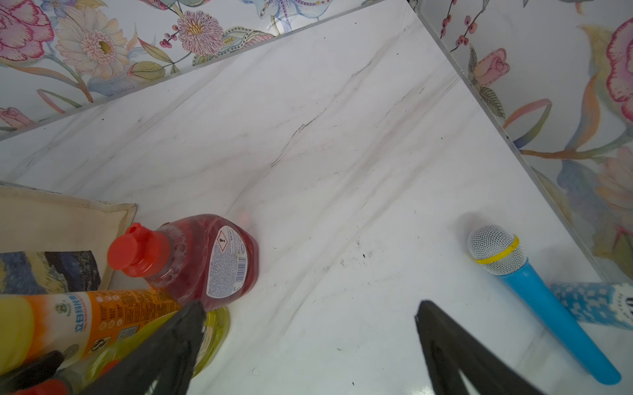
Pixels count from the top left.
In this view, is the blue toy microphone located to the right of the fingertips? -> yes
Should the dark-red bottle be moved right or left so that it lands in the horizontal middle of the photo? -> right
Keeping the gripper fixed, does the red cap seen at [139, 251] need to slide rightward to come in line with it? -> yes
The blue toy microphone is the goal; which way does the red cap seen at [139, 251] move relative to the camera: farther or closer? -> farther
